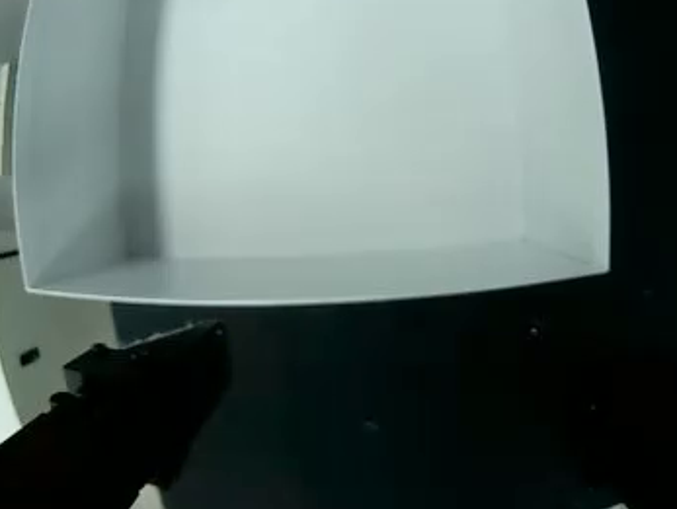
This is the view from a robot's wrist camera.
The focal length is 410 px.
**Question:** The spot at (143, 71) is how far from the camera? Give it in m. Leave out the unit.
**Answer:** 0.34

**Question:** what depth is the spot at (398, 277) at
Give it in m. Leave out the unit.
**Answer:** 0.26

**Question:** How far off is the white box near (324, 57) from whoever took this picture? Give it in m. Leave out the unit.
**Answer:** 0.32

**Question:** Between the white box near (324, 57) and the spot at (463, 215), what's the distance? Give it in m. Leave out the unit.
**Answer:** 0.18

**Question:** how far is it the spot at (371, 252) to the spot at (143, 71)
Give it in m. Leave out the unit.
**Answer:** 0.28

